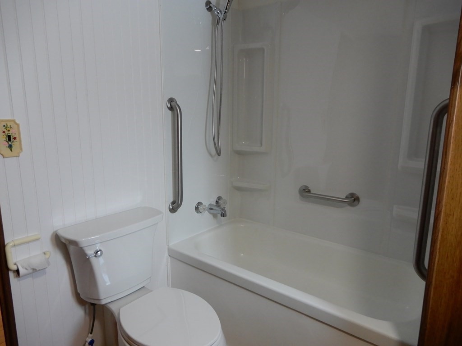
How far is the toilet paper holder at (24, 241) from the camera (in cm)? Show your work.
Opposite edges: (7, 267), (49, 251)
True size ≈ 18.6 cm
Apparent size = √((49 − 7)² + (267 − 251)²) = 45 px
Focal length ≈ 320 px
Distance = focal length × true size ÷ apparent size = 320 × 18.6 ÷ 45 = 132.3 cm
